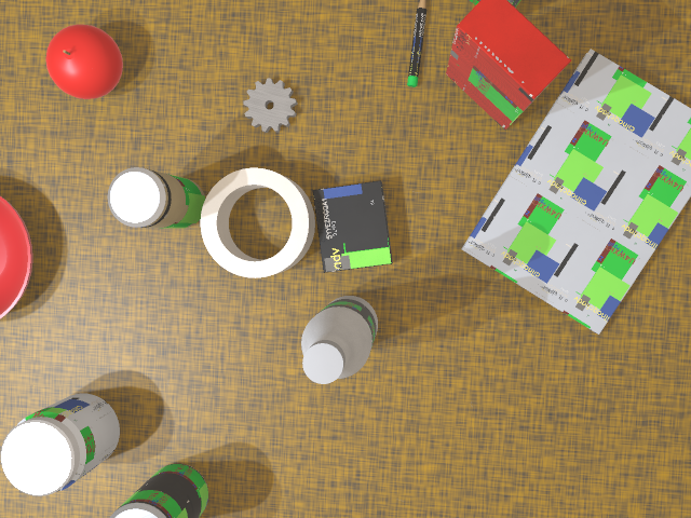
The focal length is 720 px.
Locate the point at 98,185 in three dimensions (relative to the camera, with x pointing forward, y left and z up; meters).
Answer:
(0.773, 0.265, 0.079)

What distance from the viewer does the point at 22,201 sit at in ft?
2.563

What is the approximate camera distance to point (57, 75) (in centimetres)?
70.9

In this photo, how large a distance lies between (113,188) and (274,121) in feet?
0.617

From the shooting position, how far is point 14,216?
76.1cm

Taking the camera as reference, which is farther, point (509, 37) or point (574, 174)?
point (574, 174)

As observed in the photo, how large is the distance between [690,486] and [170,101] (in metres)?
0.668

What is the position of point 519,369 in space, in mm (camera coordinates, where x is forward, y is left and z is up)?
(740, -179, -114)

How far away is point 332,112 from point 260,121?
2.93 inches

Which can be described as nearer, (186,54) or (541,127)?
(541,127)

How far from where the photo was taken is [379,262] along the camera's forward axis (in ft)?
2.366

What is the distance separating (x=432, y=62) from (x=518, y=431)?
39.0 centimetres

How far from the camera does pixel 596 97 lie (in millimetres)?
708

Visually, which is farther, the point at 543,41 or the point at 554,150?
the point at 554,150

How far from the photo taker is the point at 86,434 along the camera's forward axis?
0.703 m

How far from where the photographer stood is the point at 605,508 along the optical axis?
737 millimetres

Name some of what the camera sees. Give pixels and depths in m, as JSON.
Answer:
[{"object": "gear", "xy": [262, 100], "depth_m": 0.743}, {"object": "book", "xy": [591, 193], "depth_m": 0.712}, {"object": "box", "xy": [352, 227], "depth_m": 0.722}, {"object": "bottle", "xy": [338, 339], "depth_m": 0.558}]

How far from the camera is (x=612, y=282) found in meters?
0.713
